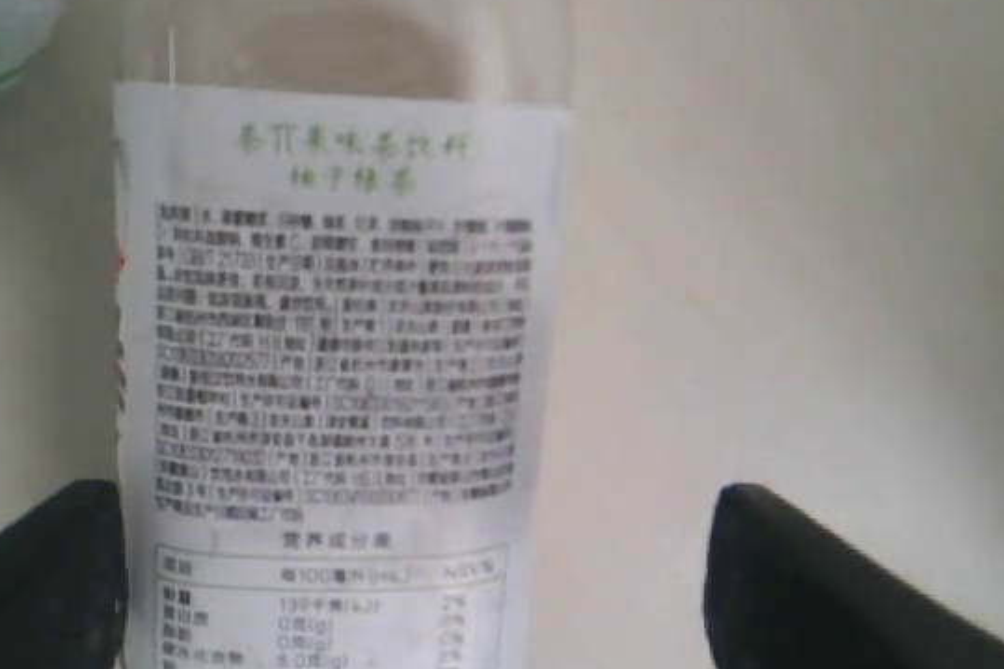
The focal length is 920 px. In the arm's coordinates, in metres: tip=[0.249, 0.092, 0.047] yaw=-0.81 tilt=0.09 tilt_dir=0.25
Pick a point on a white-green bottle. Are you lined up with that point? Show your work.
White-green bottle: at (287, 412)
Going straight down, the gripper lands at: (426, 551)
Gap right in the image: about -0.017 m
Gap up in the image: about 0.019 m
Image right, in the arm's axes = (cos(yaw), sin(yaw)) = (cos(-0.81), sin(-0.81)) = (0.689, -0.724)
Image up, in the arm's axes = (-sin(yaw), cos(yaw)) = (0.724, 0.689)
Move = gap right * image right + gap up * image up = -0.017 * (0.689, -0.724) + 0.019 * (0.724, 0.689) = (0.002, 0.025) m
Goal = tip + move = (0.249, 0.092) + (0.002, 0.025) = (0.251, 0.117) m
Distance to move = sqrt(0.002^2 + 0.025^2) = 0.025 m
Lined up (within 0.02 m)? 0.025 >= 0.02, so no
